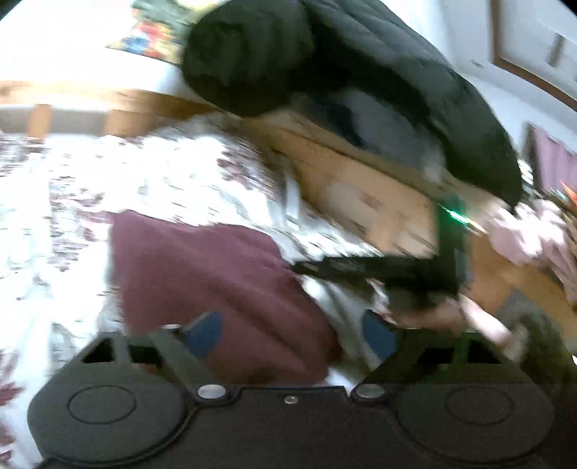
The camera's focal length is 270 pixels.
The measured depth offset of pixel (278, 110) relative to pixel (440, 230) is twenty-eight centimetres.
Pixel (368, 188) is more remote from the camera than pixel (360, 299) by nineteen centimetres.
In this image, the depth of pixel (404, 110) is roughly thirty-six centimetres.
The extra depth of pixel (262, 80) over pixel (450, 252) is twenty-one centimetres.
